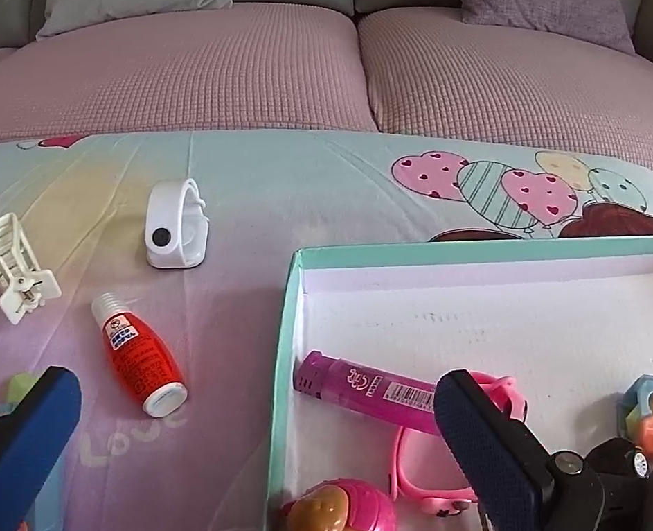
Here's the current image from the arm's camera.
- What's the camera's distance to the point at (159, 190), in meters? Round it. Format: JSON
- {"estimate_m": 0.21}
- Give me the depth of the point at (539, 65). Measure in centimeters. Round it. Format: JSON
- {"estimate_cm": 48}
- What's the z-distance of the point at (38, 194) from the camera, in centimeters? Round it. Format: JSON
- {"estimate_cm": 27}
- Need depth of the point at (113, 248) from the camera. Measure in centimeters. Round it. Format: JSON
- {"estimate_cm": 24}
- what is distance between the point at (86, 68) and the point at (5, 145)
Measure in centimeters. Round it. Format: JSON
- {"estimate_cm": 19}
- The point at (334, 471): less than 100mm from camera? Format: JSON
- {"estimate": false}
